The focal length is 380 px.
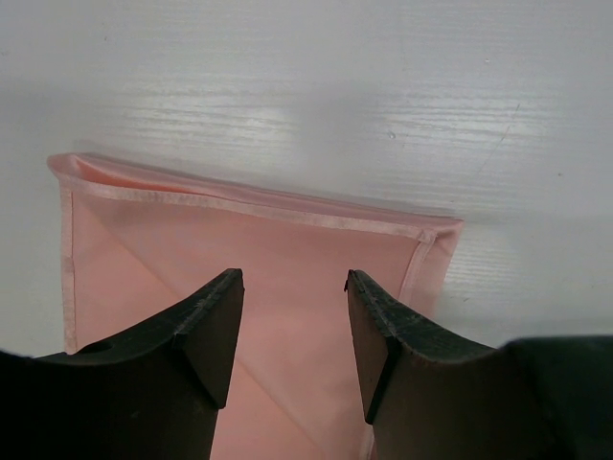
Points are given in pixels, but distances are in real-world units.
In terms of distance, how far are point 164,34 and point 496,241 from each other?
241 mm

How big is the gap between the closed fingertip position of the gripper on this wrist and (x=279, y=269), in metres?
0.101

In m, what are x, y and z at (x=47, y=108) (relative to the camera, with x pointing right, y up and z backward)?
(-0.159, 0.077, -0.225)

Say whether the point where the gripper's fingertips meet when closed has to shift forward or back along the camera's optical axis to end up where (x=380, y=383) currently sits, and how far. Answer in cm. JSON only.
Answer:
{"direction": "back", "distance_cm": 6.4}

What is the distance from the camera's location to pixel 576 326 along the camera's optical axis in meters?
0.262

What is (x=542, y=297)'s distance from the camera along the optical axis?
25.6 cm

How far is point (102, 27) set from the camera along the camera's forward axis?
21.3 cm

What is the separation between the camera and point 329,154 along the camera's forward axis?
9.09 inches

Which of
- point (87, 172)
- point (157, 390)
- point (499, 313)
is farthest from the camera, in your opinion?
point (499, 313)

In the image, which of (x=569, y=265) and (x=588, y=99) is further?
(x=569, y=265)

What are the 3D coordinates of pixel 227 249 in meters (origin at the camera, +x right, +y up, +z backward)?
(-0.053, -0.009, -0.245)

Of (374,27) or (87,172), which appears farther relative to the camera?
(87,172)

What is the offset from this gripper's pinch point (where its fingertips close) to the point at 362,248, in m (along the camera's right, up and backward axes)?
(0.041, 0.008, -0.095)

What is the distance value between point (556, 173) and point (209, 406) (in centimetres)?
24.0

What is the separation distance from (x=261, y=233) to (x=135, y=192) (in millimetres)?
85

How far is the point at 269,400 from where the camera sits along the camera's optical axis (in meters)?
0.278

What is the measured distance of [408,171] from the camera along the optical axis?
233mm

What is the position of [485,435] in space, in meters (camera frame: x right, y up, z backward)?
(0.020, -0.023, -0.043)

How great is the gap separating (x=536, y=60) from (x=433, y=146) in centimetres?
7.4

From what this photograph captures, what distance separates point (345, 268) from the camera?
0.249m

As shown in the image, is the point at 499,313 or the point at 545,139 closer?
the point at 545,139

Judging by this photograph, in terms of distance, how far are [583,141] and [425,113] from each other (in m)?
0.100

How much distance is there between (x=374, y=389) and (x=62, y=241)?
0.241 meters

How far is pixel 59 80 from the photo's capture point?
8.68 inches

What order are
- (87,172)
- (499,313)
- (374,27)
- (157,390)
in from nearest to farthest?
(157,390)
(374,27)
(87,172)
(499,313)

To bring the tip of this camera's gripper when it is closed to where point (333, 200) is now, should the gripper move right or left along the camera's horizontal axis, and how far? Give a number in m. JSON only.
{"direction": "right", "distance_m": 0.021}

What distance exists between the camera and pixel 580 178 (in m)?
0.233
